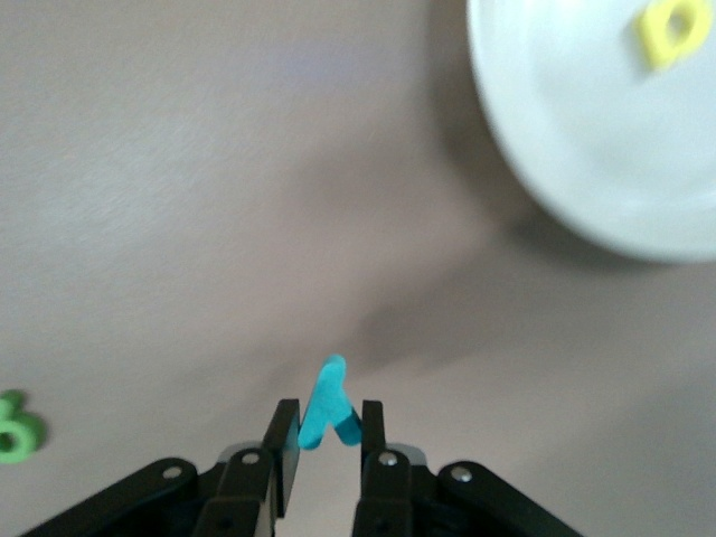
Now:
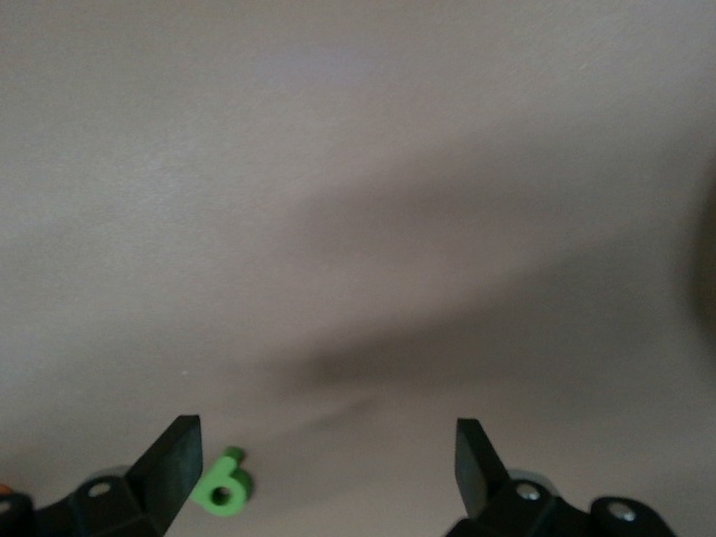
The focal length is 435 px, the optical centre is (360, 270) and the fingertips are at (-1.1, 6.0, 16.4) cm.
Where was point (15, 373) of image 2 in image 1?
out of view
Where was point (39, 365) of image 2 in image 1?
out of view
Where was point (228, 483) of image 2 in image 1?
[9, 428]
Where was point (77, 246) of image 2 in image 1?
out of view
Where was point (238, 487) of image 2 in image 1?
[24, 432]
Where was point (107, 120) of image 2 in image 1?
out of view
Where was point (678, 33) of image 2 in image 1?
out of view
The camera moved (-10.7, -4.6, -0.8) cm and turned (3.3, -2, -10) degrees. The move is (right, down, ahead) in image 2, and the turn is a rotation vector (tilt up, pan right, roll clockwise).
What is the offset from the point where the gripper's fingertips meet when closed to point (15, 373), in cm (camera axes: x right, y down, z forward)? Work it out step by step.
In image 1: out of view, so can't triangulate
Depth by eye ≈ 20.8 cm
Right of the camera ≈ -16.8 cm
Down from the camera ≈ 5.0 cm
From the fingertips = (right, down, depth) - fingertips = (-16.8, 5.0, 20.8) - (-1.1, 6.0, 16.4) = (-15.7, -1.0, 4.4) cm
Between the fingers? no
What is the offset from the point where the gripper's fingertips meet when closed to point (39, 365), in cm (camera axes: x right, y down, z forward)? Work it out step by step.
In image 1: out of view, so can't triangulate
Depth by eye ≈ 20.7 cm
Right of the camera ≈ -15.5 cm
Down from the camera ≈ 4.6 cm
From the fingertips = (right, down, depth) - fingertips = (-15.5, 4.6, 20.7) - (-1.1, 6.0, 16.4) = (-14.4, -1.4, 4.3) cm
Between the fingers? no
